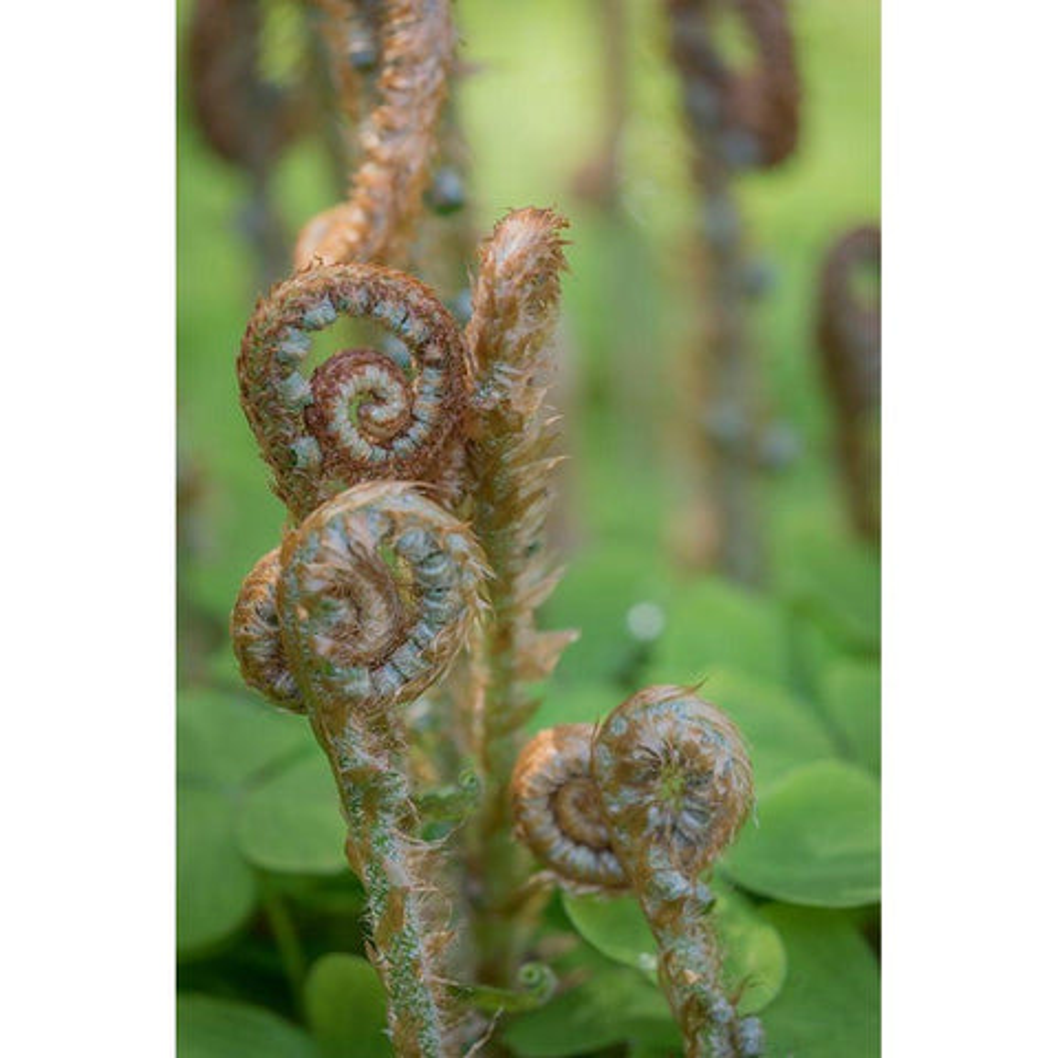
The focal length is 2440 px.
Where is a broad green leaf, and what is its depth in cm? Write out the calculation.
Position in the image: (730, 926)
Endpoints: (567, 913), (785, 964)
Size in pixels = √((785 − 567)² + (964 − 913)²) = 224 px
Physical size ≈ 3.2 cm
Depth = focal length × physical size / size in pixels = 2440 × 3.2 / 224 = 34.9 cm
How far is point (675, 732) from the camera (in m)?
0.307
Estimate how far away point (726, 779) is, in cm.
30.9
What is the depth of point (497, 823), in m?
0.349
